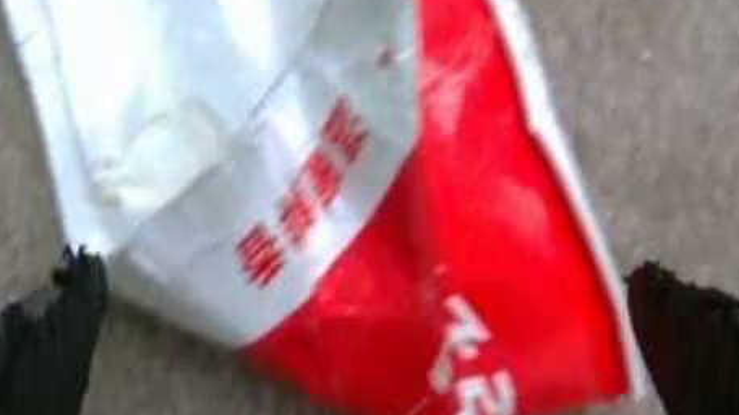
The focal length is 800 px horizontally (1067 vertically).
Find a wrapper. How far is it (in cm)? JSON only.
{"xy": [310, 127], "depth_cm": 12.4}
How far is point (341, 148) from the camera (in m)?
0.12
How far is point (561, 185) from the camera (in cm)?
16.4
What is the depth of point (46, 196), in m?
0.14
